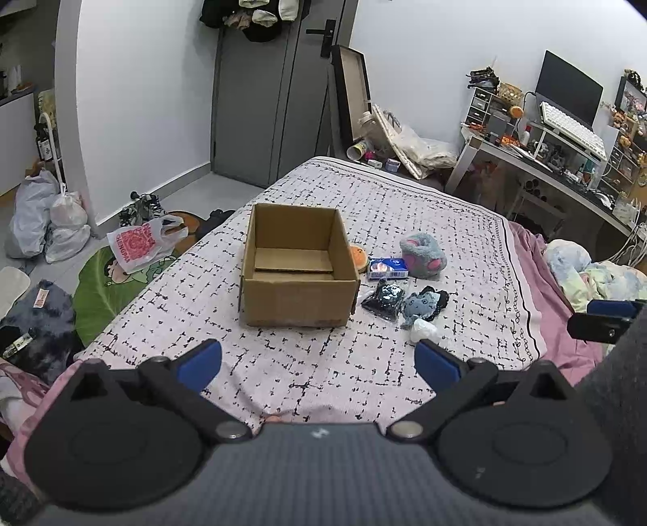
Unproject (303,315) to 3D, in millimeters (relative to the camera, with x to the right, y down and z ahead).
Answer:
(-23, 64, 426)

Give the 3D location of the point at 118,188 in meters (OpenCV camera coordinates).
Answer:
(-0.982, -0.399, 1.195)

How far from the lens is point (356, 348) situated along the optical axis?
1.449 ft

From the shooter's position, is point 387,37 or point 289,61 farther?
point 289,61

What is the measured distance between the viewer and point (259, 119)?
61.26 inches

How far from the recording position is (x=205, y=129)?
1625mm

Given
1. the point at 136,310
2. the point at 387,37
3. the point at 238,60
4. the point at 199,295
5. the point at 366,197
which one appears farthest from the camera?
the point at 238,60

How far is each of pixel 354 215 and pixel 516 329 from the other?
0.455m

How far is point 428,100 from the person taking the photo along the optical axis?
118.3 cm

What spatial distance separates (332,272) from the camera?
21.43 inches

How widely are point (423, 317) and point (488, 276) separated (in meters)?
0.258

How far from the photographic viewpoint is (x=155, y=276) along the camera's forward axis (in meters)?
1.071

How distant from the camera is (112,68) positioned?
830 millimetres

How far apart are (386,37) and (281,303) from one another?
1.365 m

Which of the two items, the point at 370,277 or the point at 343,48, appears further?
the point at 343,48

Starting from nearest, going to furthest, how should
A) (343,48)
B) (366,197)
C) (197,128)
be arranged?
(366,197), (343,48), (197,128)

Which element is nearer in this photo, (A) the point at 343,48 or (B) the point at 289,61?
(A) the point at 343,48

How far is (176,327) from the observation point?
40.8 cm

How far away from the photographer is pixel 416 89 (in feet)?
3.859

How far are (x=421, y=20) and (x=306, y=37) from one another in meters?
0.578

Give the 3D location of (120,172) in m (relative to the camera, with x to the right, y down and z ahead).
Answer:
(-0.961, -0.474, 1.168)

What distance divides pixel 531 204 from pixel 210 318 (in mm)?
1370

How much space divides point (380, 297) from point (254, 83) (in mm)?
1512
